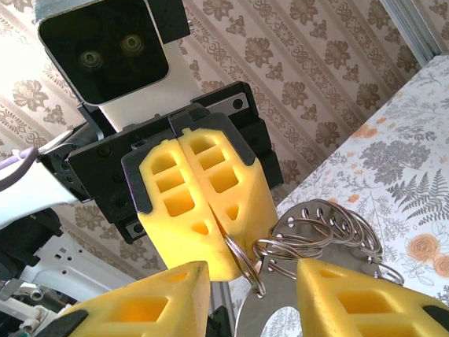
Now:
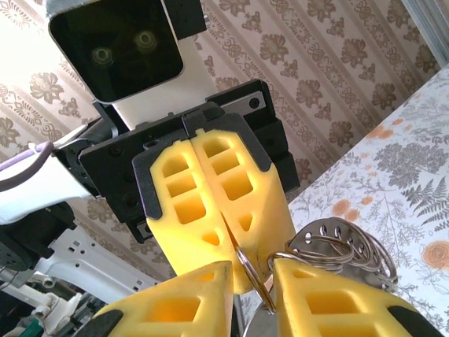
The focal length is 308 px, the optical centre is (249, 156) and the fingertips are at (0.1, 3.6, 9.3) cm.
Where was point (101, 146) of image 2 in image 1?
[89, 147]
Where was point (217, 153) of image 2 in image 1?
[203, 150]
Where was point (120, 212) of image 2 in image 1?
[109, 213]
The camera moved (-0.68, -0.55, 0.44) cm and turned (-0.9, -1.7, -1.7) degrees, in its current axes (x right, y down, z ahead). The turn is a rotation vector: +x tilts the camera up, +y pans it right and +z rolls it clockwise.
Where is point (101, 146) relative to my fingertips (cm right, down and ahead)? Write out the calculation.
Match in image 1: (89, 147)
Lens distortion: small
Without the rotation = (89, 147) rotated by (0.9, 1.7, 1.7) degrees = (101, 138)
Shift in y = 138 - 146 = -8 px, too small to triangulate
Depth by eye ≈ 14.5 cm
Right of the camera = (x - centre x) · depth / focal length = (101 - 249) · 14.5 / 308 = -7.0 cm
Down from the camera = (y - centre y) · depth / focal length = (146 - 156) · 14.5 / 308 = -0.5 cm
Offset = (right, down, depth) - fingertips = (-7.0, -0.5, 14.5) - (0.1, 3.6, 9.3) = (-7.1, -4.1, 5.2) cm
Between the fingers? no
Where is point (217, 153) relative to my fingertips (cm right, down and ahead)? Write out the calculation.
Match in image 1: (203, 150)
Lens distortion: small
Without the rotation = (203, 150) rotated by (0.9, 1.7, 1.7) degrees = (213, 144)
Shift in y = 144 - 153 = -9 px, too small to triangulate
Depth by eye ≈ 13.4 cm
Right of the camera = (x - centre x) · depth / focal length = (217 - 249) · 13.4 / 308 = -1.4 cm
Down from the camera = (y - centre y) · depth / focal length = (153 - 156) · 13.4 / 308 = -0.1 cm
Offset = (right, down, depth) - fingertips = (-1.4, -0.1, 13.4) - (0.1, 3.6, 9.3) = (-1.5, -3.7, 4.1) cm
Between the fingers? no
